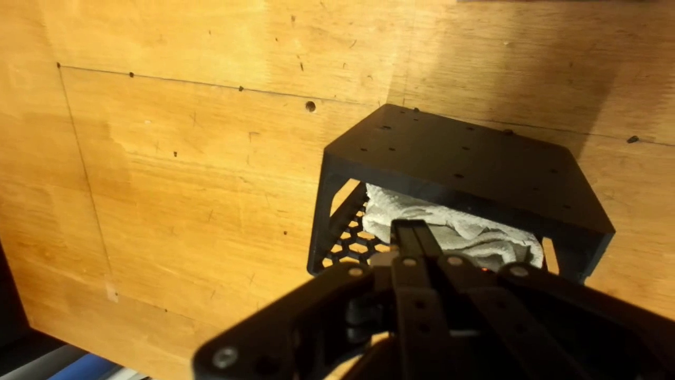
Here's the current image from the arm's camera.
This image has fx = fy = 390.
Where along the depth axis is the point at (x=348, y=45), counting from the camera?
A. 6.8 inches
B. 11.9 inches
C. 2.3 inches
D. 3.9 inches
B

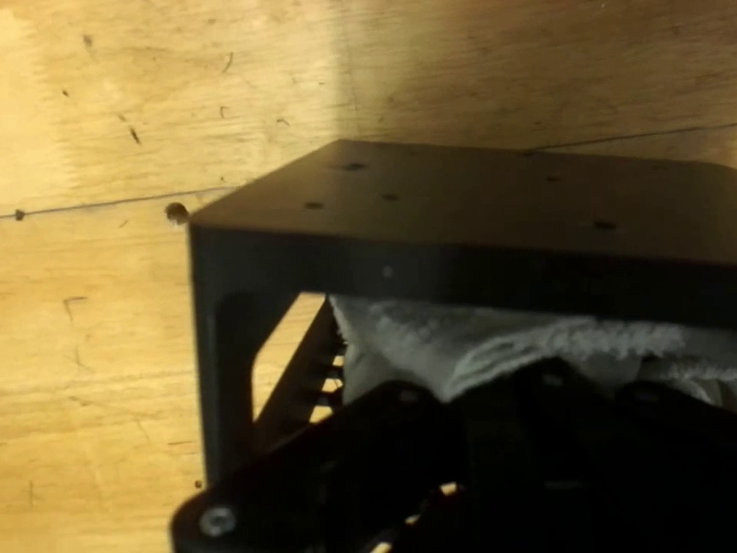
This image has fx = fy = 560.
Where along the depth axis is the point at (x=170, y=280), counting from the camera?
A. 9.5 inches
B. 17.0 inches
A

